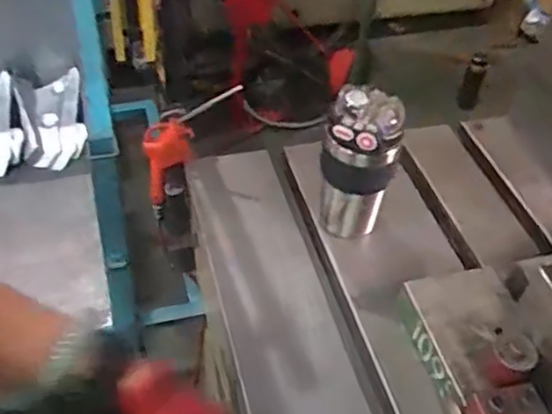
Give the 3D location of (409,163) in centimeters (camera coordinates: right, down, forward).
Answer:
(15.7, -5.1, 75.8)

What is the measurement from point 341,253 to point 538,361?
0.311m

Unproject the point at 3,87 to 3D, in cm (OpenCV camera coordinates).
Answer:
(-52.8, -23.1, 121.4)

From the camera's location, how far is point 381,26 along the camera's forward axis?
2.438m

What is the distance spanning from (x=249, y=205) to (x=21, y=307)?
41.4cm

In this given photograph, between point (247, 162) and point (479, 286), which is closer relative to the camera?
point (479, 286)

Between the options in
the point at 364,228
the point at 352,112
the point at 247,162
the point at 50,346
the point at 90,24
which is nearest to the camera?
the point at 50,346

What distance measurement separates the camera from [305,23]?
2211 mm

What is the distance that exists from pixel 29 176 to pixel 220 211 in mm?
591

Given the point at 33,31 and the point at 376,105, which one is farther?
the point at 33,31

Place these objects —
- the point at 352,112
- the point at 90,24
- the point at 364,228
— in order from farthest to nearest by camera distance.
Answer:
the point at 90,24 > the point at 364,228 > the point at 352,112

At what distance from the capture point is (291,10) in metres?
2.162

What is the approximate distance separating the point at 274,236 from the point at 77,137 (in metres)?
0.689

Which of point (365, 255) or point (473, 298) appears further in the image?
point (365, 255)

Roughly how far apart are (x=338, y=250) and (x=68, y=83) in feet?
2.323

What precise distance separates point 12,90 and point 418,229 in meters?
0.807

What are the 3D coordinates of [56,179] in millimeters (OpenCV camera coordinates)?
(-430, -54, 1245)

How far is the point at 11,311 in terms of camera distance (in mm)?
422

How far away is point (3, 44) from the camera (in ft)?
4.384

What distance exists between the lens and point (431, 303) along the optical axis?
2.265 feet

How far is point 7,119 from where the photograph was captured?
1.205 metres

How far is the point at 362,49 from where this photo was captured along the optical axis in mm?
2478

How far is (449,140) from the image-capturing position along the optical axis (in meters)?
0.897
